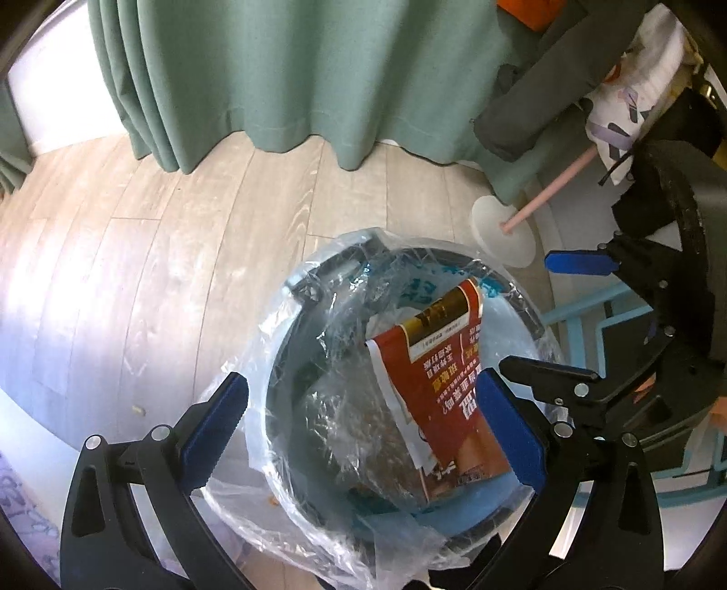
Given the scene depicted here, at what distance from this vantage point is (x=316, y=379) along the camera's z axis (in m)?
0.175

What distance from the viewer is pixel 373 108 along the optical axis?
1.536ft

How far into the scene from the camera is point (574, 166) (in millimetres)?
392

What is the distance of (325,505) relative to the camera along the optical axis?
0.138 m

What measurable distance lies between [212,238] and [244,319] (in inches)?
7.22

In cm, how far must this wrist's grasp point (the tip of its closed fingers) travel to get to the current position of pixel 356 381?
5.2

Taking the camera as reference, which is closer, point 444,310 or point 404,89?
point 444,310

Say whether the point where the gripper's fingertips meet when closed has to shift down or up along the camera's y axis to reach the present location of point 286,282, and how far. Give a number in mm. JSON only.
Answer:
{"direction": "up", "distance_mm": 43}

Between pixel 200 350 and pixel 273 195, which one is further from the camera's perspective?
pixel 273 195

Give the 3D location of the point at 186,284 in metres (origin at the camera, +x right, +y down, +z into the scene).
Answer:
(-0.327, -0.020, 0.452)

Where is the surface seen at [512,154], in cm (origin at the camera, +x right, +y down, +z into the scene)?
(26.5, -24.7, 39.3)

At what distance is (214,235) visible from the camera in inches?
19.54

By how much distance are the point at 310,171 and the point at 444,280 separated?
0.495 m

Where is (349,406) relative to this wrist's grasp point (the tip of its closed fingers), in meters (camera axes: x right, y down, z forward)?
(-0.007, 0.037, 0.040)

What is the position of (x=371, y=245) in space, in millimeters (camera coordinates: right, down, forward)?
(7, -35, 194)

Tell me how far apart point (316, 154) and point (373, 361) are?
1.979 ft

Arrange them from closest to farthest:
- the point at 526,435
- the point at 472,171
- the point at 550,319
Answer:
the point at 526,435 → the point at 550,319 → the point at 472,171

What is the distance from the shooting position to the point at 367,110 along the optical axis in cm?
46.2

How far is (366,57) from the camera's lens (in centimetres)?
34.7

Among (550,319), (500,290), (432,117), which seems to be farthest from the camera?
(432,117)

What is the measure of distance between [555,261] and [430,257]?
0.101m

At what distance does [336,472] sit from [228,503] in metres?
0.093

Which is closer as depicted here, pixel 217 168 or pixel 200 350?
pixel 200 350

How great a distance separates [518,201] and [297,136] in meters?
0.653

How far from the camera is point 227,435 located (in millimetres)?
83

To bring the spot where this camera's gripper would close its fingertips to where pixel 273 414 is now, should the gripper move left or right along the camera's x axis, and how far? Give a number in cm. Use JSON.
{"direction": "left", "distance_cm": 5.0}

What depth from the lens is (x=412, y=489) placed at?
0.166 metres
